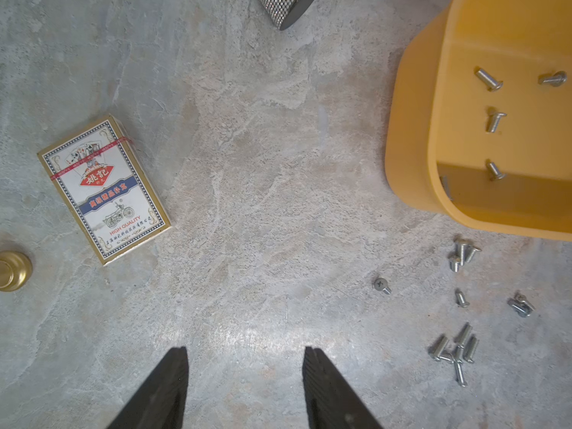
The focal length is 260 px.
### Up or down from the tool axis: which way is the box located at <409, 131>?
up

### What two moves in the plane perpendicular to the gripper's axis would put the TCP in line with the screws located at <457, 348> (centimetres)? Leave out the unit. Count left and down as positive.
-20.0, 13.5

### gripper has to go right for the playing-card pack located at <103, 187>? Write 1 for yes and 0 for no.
0

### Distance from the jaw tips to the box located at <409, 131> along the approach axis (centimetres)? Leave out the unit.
12.3

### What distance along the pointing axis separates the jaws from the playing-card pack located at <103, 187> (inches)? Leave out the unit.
4.2

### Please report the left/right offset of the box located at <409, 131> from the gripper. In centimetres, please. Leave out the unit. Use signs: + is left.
-11.4

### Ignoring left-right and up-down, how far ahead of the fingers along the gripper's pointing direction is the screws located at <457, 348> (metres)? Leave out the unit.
0.100

